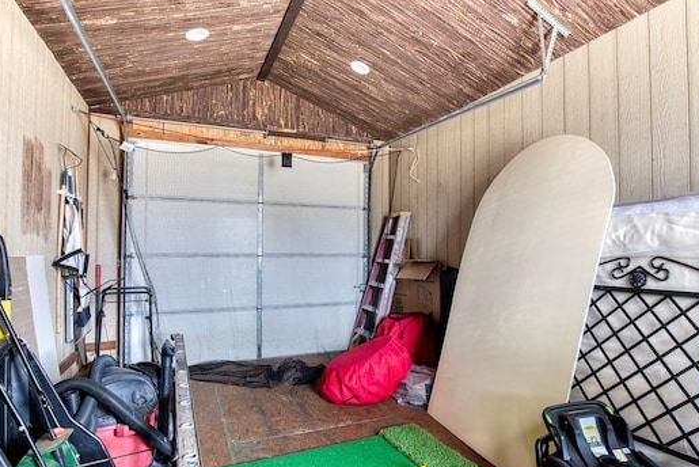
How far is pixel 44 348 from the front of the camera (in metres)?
2.40

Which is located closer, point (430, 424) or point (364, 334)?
point (430, 424)

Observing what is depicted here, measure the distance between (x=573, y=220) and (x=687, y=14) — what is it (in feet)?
4.12

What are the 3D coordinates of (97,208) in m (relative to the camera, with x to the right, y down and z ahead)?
(-2.54, -0.25, 4.03)

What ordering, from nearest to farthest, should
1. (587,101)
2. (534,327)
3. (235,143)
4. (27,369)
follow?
1. (27,369)
2. (534,327)
3. (587,101)
4. (235,143)

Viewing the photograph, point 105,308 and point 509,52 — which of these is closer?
point 509,52

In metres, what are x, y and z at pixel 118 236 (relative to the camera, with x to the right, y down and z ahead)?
(-2.40, 0.04, 4.15)

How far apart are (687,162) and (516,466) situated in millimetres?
1915

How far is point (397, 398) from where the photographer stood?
3.26m

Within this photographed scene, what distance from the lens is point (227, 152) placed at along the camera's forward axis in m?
4.58

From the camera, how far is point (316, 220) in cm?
494

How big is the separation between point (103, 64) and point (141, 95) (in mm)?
863

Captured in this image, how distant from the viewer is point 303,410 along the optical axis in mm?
3121

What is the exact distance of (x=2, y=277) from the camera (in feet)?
4.86

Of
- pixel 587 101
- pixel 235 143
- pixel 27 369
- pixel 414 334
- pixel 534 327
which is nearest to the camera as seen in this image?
pixel 27 369

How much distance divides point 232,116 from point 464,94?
2562 mm

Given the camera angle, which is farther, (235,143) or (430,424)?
(235,143)

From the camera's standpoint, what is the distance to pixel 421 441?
250 centimetres

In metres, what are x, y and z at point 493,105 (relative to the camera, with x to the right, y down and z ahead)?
(1.27, -1.12, 3.39)

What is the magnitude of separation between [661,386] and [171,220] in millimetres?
4344

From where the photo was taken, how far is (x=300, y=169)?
4.88 m

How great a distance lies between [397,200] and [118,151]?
3166 mm

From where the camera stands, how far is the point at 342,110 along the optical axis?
467 centimetres
